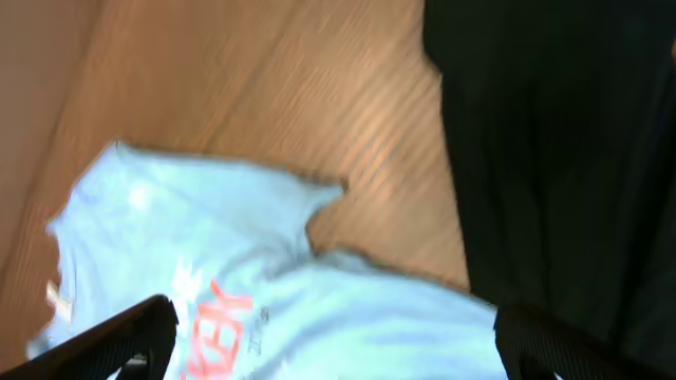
<question>Compute the left/right, up/down and forward/back components of the move to the black garment at (549, 137), in the hand frame.</question>
<answer>Right by 0.146 m / up by 0.006 m / forward by 0.155 m.</answer>
